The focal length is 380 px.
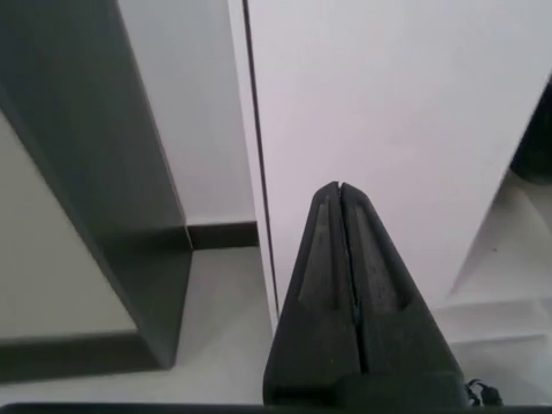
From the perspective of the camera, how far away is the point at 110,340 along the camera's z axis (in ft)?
1.645

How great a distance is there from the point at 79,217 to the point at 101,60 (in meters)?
0.172

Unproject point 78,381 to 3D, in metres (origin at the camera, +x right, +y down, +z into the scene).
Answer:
(-0.286, 0.255, 0.572)

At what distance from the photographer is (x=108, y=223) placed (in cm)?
40.8

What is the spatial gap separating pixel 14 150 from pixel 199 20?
271 mm

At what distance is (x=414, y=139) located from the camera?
302mm

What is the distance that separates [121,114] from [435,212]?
0.364m

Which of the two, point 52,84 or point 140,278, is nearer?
point 52,84

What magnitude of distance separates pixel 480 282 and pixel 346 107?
0.371m

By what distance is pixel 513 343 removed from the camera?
0.568m

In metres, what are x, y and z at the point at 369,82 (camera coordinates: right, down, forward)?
(0.068, -0.090, 0.267)

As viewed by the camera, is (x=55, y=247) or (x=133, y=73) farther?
(x=133, y=73)

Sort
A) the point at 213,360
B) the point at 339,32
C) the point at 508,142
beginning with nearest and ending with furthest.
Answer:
the point at 339,32 → the point at 508,142 → the point at 213,360

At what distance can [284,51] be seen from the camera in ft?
0.826

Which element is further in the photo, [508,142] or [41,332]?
[41,332]

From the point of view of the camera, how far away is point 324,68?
26.0cm

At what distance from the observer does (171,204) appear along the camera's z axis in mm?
630

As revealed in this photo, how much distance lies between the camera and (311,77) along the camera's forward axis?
26.4 cm

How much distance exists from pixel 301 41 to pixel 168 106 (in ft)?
1.125

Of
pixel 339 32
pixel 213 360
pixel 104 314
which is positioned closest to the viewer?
pixel 339 32

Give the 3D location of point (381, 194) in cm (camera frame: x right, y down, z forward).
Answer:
(9.8, -1.1, 34.2)

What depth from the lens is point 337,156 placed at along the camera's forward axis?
0.310 meters

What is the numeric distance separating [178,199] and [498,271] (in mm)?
519
